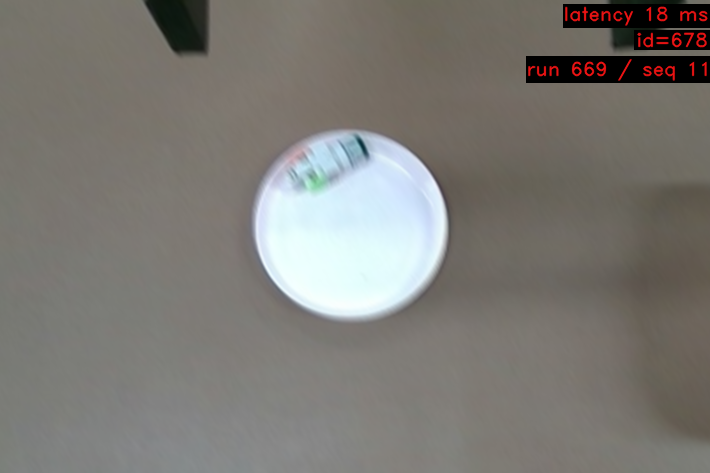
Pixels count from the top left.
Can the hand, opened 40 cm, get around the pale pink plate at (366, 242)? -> Yep
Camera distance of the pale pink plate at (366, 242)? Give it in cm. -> About 66.7 cm.
